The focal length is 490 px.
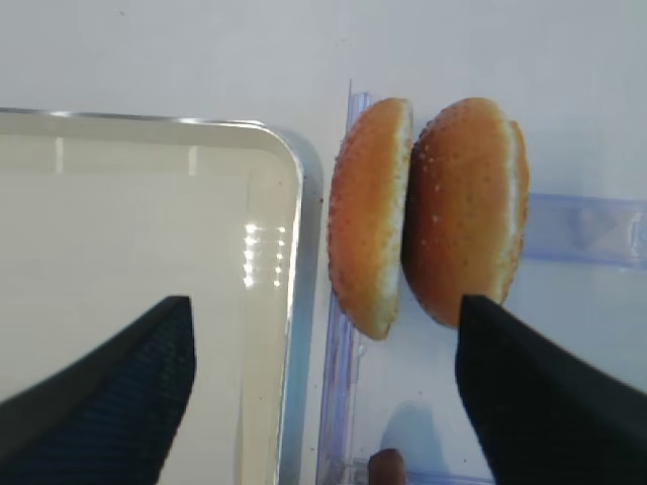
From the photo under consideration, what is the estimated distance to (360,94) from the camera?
0.266 meters

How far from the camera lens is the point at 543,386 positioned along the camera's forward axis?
80mm

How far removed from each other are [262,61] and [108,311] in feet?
0.533

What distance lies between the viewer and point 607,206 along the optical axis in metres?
0.250

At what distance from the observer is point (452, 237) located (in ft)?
0.559

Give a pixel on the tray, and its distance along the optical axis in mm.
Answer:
(151, 221), 274 mm

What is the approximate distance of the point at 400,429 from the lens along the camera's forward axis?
26.2cm

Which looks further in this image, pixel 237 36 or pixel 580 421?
pixel 237 36

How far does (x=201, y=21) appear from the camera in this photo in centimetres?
27.4

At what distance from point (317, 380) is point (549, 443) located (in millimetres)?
200

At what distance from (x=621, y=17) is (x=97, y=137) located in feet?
0.923

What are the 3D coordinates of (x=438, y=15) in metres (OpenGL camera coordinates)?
(0.058, 0.111, -0.260)

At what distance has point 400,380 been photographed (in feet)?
0.860

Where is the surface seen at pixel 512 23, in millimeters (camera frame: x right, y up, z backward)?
(95, 104, -255)

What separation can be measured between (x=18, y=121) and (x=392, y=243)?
226 millimetres

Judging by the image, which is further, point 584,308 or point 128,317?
point 128,317

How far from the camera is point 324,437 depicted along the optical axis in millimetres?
266

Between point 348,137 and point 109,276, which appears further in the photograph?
point 109,276
